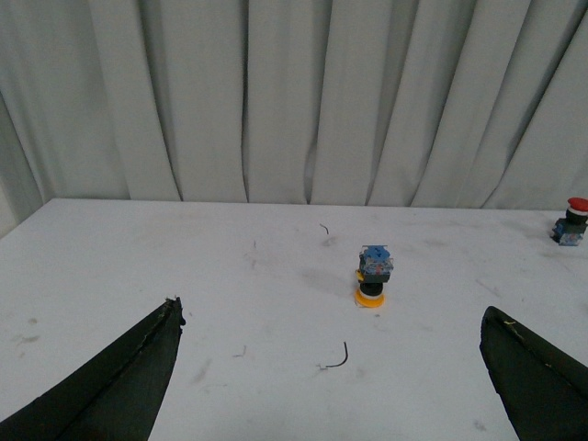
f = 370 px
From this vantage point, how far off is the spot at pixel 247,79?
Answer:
55.6 centimeters.
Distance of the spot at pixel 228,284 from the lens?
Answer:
49.6 centimeters.
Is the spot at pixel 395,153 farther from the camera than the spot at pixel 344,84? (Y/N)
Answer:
Y.
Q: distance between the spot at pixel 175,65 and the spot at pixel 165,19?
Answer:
6.0 centimeters.
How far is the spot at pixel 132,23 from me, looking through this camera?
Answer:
49.3 centimeters.
